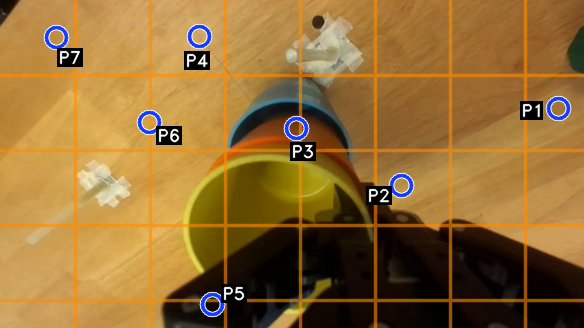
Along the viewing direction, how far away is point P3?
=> About 16.8 centimetres from the camera.
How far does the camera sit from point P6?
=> It's roughly 30.0 centimetres from the lens.
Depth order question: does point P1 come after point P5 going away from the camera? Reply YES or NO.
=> YES.
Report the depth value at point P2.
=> Approximately 30.3 centimetres.
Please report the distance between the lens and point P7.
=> 27.4 centimetres.
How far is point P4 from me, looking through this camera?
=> Point P4 sits about 26.1 centimetres away.
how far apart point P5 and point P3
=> Close to 10.2 centimetres.
